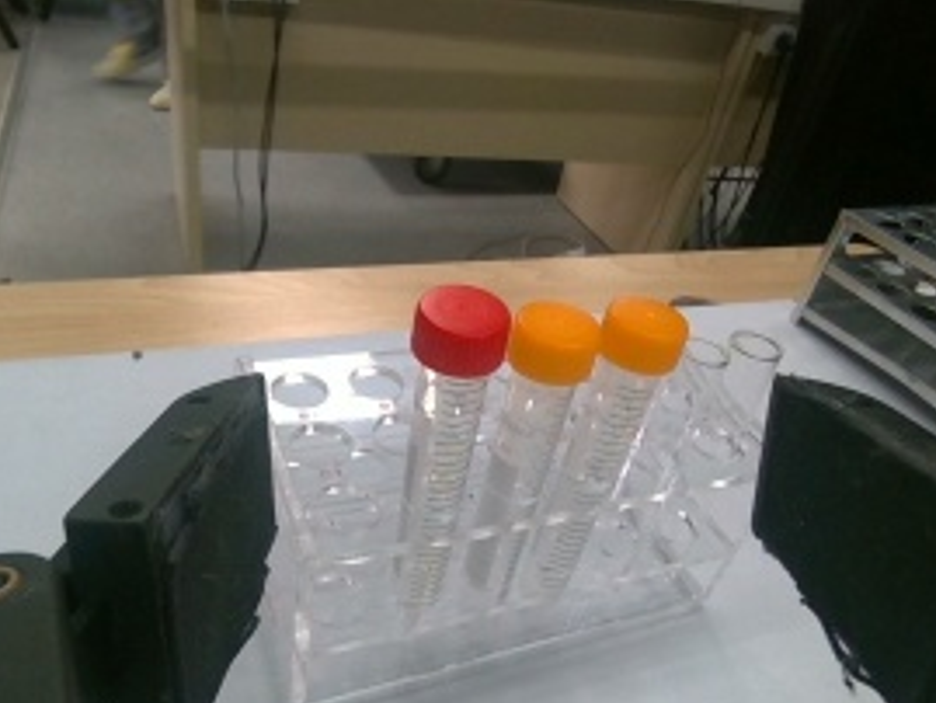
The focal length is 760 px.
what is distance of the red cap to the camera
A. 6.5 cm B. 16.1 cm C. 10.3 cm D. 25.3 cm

B

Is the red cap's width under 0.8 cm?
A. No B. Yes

A

